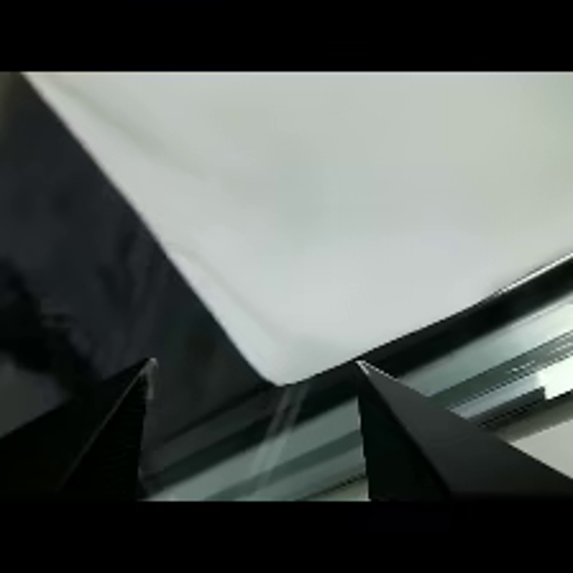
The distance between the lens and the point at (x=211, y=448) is 331 millimeters.
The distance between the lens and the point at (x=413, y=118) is 240 millimeters.
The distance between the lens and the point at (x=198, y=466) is 339 millimeters.
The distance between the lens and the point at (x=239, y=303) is 294 millimeters.
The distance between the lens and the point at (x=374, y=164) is 250 millimeters.
